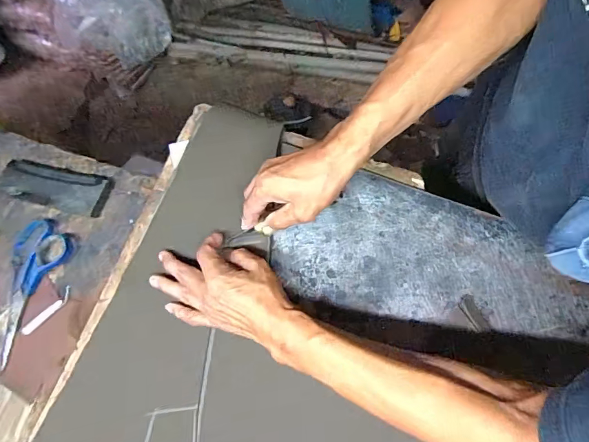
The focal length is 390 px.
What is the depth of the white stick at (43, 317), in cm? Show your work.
Edges: (21, 334), (67, 298)
Real size ≈ 7.0 cm
Size in pixels = √((67 − 21)² + (334 − 298)²) = 58 px
Distance = focal length × real size / size in pixels = 390 × 7.0 / 58 = 47.1 cm
